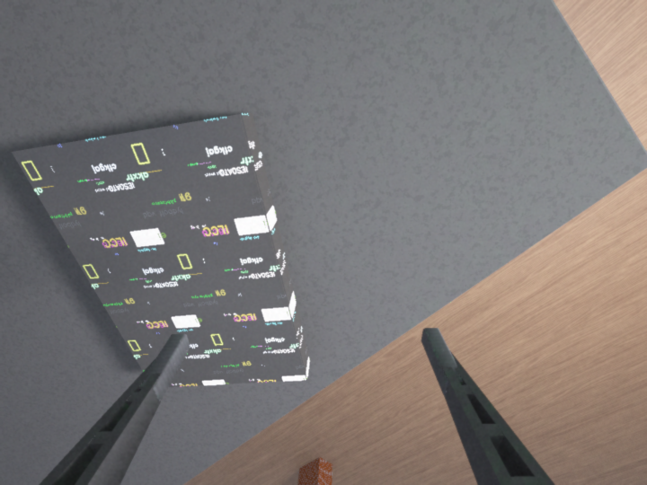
- Is the arm lined up on the book, give or take 45 millimeters? Answer yes or no.
- no
- How far left/right must the TCP travel to sit in line with the point at (264,0)? Roughly is fine.
- left: 24 millimeters
- What do the fingertips have to move, sideways, up/down and forward/back, to reach the point at (143,150)? Roughly is fine.
- left: 101 millimeters, up: 62 millimeters and forward: 90 millimeters
- what is distance of the book to the camera
Roughly is fine.
- roughly 199 millimeters
- I'm aiming for the point at (65,218): left or right from here?
- left
- Robot, how far forward along the approach axis is the point at (264,0) from your fingertips? Roughly is fine.
- roughly 108 millimeters
- From this vantage point, how far off is the point at (65,218)? Roughly is fine.
- roughly 195 millimeters
